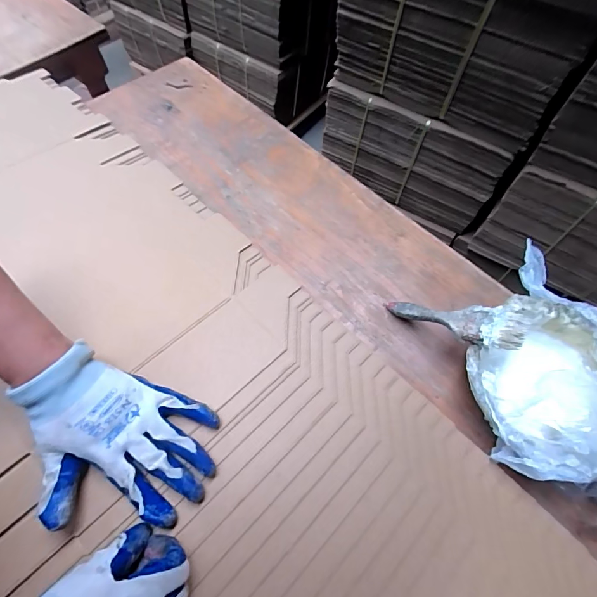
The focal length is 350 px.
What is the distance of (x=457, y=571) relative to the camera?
1.123 ft

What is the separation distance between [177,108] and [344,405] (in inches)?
27.53

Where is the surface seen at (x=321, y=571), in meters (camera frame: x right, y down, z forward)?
(0.022, 0.255, 0.331)

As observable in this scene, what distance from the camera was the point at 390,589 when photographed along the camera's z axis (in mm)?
332

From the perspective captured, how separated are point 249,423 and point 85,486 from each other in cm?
16.4

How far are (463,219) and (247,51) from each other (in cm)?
114.9

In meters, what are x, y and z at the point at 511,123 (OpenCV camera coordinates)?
(0.461, -0.378, 0.765)

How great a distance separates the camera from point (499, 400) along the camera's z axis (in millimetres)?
385

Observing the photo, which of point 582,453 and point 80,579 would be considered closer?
point 80,579

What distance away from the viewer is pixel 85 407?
13.12 inches

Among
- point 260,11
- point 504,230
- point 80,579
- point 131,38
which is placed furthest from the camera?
point 131,38

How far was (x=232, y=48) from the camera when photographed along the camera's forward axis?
149.4cm

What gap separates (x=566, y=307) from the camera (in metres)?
0.445

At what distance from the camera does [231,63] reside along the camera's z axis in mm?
1547

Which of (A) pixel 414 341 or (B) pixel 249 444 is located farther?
(A) pixel 414 341

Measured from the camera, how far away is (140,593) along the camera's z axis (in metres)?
0.262

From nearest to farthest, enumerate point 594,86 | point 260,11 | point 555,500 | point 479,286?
point 555,500, point 479,286, point 594,86, point 260,11

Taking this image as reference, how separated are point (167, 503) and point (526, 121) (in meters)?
0.928

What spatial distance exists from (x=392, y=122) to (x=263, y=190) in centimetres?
49.8

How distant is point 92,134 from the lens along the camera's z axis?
2.054 ft

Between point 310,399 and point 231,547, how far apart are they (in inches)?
6.20

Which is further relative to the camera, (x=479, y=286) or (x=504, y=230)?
(x=504, y=230)

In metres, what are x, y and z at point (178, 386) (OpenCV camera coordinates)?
(-0.131, 0.096, 0.386)
